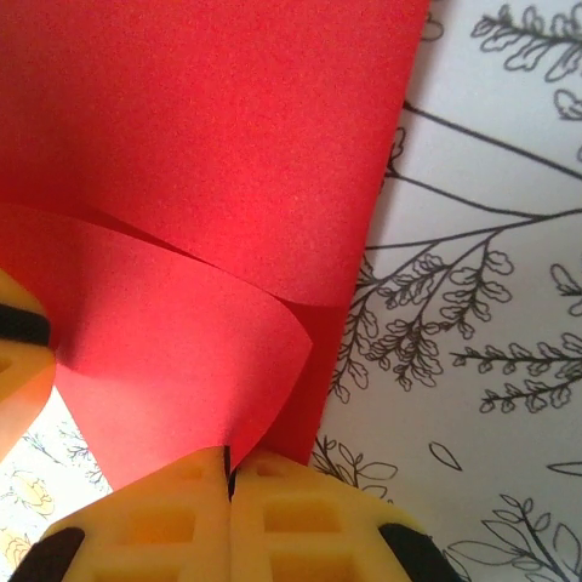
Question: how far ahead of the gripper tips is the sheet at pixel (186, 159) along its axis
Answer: ~0.8 centimetres

